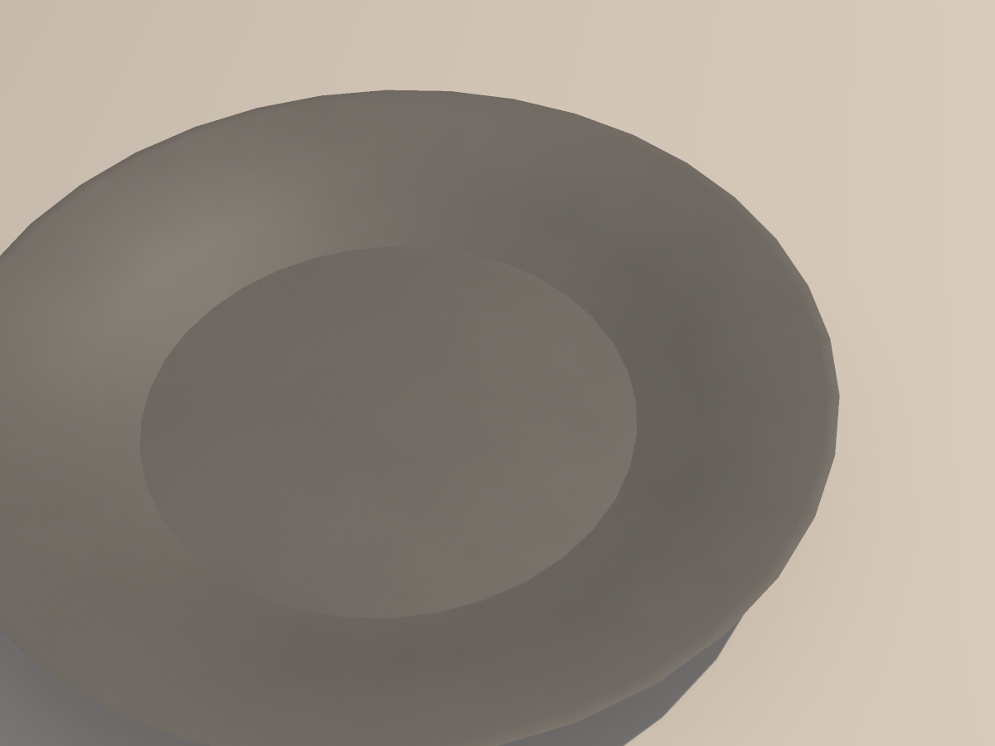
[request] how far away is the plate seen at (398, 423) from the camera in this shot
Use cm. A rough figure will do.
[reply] 37 centimeters.
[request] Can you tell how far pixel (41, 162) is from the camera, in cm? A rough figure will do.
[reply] 45 centimeters.
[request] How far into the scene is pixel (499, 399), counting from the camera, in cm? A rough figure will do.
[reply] 38 centimeters.
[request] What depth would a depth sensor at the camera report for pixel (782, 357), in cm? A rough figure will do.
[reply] 36 centimeters.
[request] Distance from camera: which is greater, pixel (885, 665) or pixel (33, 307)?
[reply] Pixel (33, 307).
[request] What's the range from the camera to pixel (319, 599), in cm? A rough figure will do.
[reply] 34 centimeters.
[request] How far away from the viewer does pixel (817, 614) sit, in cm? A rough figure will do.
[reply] 34 centimeters.
